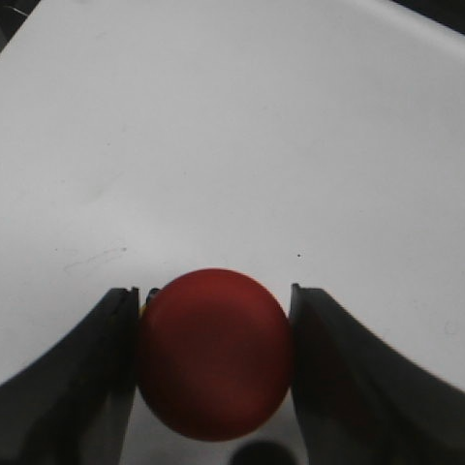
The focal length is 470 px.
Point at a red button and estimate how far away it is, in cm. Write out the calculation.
Location: (215, 354)
Endpoints: (215, 269), (215, 440)
Apparent size = 440 - 269 = 171 px
Physical size: about 3.7 cm
Depth = focal length * physical size / apparent size = 470 * 3.7 / 171 = 10.2 cm
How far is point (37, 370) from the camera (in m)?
0.080
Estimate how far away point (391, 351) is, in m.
0.090
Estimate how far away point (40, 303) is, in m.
0.184
